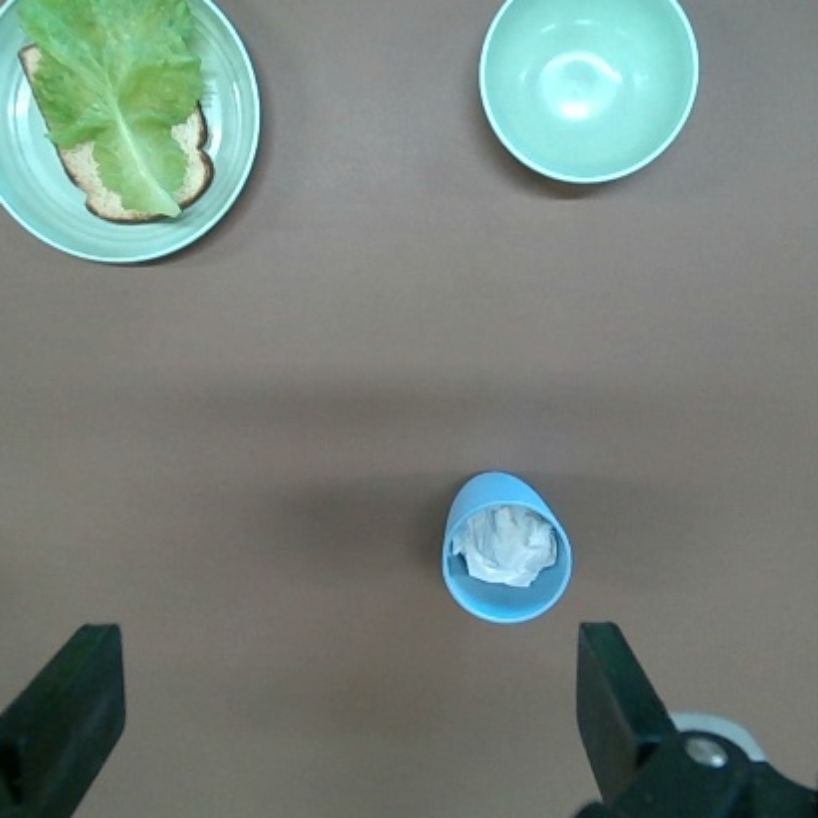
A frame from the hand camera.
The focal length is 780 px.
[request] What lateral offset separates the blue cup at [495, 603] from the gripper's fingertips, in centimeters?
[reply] right by 6.9 cm
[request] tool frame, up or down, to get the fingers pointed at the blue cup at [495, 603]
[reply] down
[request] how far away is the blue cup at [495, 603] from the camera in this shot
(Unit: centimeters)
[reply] 48.8 cm
